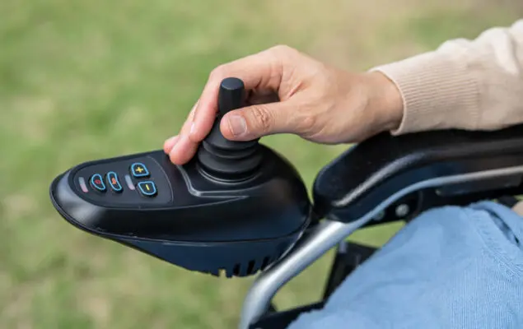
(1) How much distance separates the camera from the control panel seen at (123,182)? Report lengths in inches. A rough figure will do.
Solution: The camera is 22in from the control panel seen at (123,182).
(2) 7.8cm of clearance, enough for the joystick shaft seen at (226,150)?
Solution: yes
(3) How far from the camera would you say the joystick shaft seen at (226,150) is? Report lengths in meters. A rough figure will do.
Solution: 0.57m or so.
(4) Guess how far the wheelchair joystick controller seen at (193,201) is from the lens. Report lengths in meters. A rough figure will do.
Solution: Its depth is about 0.56m.
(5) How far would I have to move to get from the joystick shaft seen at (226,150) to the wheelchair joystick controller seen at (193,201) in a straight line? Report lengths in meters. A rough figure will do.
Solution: ~0.04m
